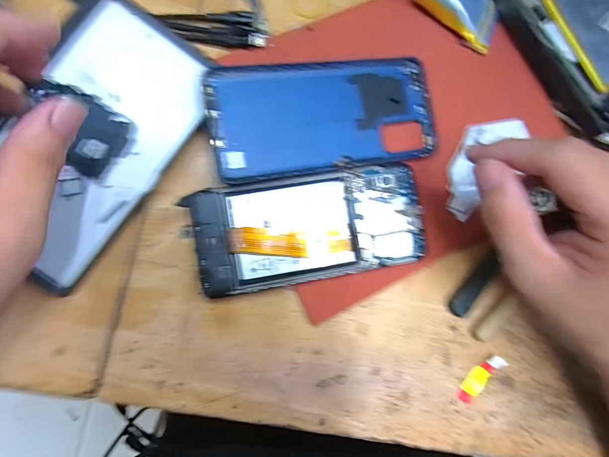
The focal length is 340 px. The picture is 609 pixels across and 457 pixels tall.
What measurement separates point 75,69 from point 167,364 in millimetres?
203

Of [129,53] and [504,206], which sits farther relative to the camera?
[129,53]

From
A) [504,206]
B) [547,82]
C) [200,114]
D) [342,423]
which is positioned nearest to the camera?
[504,206]

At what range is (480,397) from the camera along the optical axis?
25.4 centimetres

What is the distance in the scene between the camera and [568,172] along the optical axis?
0.154 metres

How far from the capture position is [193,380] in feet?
0.746

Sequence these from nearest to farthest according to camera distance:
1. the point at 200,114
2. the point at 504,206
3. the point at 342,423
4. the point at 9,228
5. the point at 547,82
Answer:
1. the point at 9,228
2. the point at 504,206
3. the point at 200,114
4. the point at 342,423
5. the point at 547,82

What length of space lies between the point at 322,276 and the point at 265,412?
0.331ft

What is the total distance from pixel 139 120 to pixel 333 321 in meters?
0.193

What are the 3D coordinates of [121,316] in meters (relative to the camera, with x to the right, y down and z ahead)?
(-0.121, 0.058, 0.225)

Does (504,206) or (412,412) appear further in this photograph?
(412,412)

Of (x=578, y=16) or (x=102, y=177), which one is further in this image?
(x=578, y=16)

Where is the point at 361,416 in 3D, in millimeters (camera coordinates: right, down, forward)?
(41, 134, 241)

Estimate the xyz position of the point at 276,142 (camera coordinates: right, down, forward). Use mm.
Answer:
(-19, -58, 227)

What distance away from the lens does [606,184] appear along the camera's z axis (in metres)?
0.145

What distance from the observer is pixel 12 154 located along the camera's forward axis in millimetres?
135

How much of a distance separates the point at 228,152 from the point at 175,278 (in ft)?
0.303

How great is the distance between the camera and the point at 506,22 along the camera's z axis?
10.75 inches

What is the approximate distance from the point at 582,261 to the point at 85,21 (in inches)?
12.50

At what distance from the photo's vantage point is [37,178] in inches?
5.55

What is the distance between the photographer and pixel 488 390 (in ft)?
0.837

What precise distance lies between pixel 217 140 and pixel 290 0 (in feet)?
0.429

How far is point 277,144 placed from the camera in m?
0.227
